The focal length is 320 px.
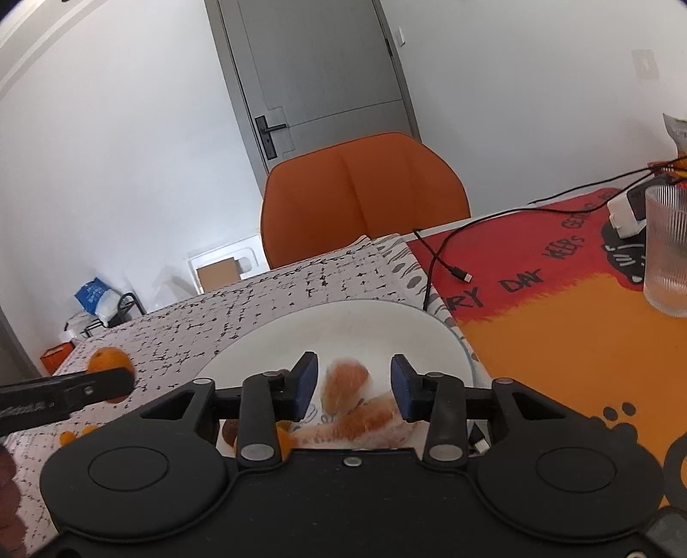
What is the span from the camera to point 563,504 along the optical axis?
3.5 centimetres

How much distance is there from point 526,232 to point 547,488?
420 millimetres

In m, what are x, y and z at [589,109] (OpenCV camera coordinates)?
(0.508, -0.374, 0.470)

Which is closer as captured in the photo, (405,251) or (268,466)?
(268,466)

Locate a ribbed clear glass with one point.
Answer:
[668, 253]

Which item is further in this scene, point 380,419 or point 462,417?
point 380,419

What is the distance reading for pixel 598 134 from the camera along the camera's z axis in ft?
1.571

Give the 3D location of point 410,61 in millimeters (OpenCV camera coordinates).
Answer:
(276, -1060, 1245)

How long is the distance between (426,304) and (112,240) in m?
1.978

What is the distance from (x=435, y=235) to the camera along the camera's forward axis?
1.487 ft

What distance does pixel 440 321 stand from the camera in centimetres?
20.9

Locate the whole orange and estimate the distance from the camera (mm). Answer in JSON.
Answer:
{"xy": [107, 361], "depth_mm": 161}

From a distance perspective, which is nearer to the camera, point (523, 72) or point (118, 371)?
point (118, 371)

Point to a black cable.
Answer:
(457, 272)

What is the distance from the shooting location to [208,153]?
144.5cm

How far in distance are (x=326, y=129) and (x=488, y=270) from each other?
1406 millimetres

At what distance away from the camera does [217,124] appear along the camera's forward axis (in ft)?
4.568

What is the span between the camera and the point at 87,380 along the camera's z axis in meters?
0.121

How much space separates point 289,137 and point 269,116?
0.157 meters

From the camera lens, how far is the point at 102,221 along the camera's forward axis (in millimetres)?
1466
